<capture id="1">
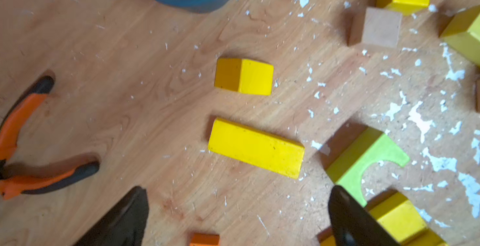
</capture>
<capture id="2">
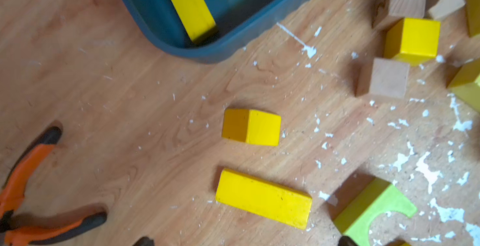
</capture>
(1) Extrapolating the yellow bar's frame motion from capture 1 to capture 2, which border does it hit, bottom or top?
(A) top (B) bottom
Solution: (B) bottom
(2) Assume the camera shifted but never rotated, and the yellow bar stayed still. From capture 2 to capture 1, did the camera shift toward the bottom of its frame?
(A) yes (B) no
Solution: (A) yes
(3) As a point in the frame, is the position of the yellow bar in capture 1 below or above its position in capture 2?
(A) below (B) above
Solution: (B) above
